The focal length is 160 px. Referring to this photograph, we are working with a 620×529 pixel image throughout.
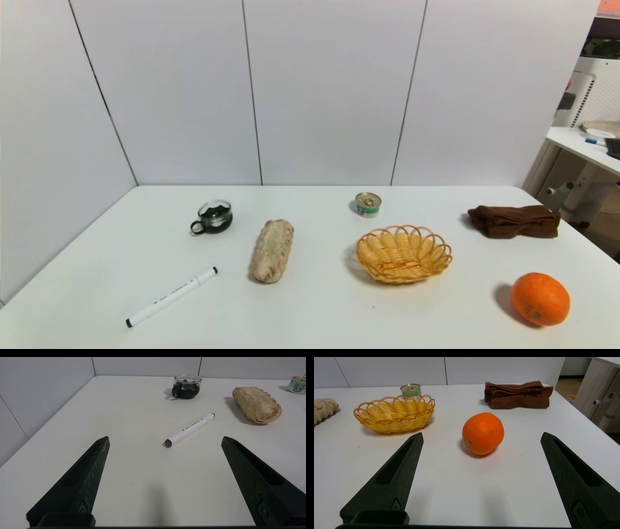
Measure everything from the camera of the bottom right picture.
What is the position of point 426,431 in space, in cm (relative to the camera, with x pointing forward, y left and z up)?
(36.9, 10.0, 2.9)

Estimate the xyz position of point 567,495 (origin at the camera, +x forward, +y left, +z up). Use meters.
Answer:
(0.084, -0.054, -0.028)

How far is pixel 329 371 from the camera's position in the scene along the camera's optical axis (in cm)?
60.2

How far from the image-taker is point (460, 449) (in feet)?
1.033

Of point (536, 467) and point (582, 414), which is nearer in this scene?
point (536, 467)

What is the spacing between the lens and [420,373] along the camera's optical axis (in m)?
0.602

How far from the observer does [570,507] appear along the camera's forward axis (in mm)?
81

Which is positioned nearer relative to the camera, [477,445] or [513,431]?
[477,445]

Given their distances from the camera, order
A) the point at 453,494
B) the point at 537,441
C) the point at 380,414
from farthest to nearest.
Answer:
the point at 380,414 > the point at 537,441 > the point at 453,494

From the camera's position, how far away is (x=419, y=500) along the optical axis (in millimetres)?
230

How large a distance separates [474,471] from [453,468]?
3.8 centimetres

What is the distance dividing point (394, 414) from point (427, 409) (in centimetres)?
10.1

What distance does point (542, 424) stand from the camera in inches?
14.92

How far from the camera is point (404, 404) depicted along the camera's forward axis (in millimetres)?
404

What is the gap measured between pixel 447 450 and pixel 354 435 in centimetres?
23.5

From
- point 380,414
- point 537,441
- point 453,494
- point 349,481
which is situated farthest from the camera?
point 380,414

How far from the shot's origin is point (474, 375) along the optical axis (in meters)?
0.604

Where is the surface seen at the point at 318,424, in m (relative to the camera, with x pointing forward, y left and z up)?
(0.410, 0.399, 0.051)

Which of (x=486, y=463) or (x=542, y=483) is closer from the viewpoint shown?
(x=542, y=483)

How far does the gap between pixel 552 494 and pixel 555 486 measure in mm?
16

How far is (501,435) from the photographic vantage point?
27.1 cm

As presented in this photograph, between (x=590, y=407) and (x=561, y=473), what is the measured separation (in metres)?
1.459

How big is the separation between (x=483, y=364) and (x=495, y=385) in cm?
20.9
